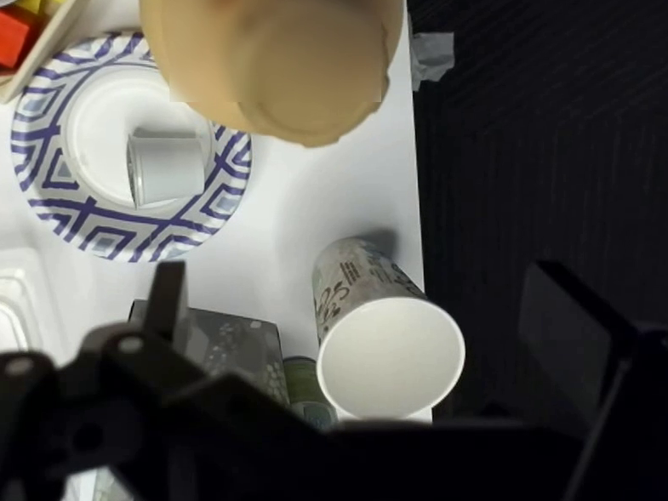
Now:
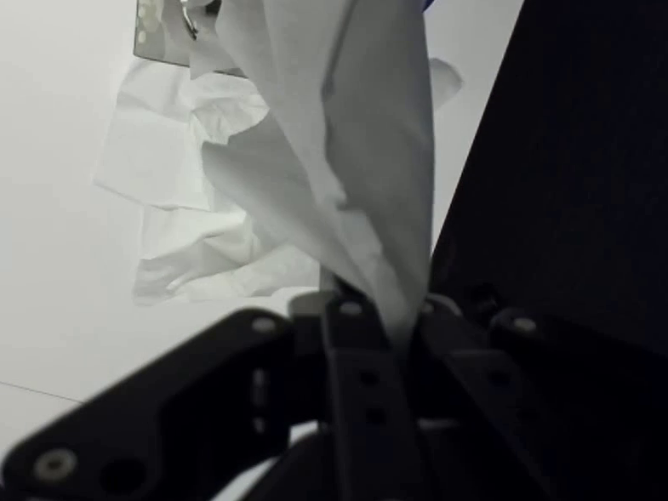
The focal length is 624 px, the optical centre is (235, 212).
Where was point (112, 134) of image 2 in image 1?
out of view
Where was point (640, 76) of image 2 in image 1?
[543, 186]
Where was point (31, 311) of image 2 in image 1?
out of view
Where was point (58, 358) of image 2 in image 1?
out of view
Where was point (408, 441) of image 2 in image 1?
on the gripper
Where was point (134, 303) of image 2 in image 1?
out of view
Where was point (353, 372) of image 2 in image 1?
on the gripper
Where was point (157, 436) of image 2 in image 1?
on the gripper
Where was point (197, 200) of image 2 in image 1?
out of view
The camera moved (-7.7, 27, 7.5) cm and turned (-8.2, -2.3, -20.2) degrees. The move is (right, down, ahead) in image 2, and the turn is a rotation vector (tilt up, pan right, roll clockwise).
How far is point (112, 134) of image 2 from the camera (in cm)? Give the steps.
Same point in image 1: out of view, so can't triangulate
Depth ≈ 55.9 cm
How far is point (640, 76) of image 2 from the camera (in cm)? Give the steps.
Same point in image 1: (543, 186)
Lens distortion: small
With the camera's turn undone = (543, 186) rotated by (8.2, 2.3, 20.2) degrees = (581, 212)
Parallax in y = 212 − 76 = 136 px
Pixels from centre = 212 − 212 = 0 px
Depth = (focal length × move down − pixels from centre × move ahead) ÷ parallax = (624 × 27 − 0 × 7.5) ÷ 136 = (16848 − 0) ÷ 136 = 16848 ÷ 136 = 123.9 cm
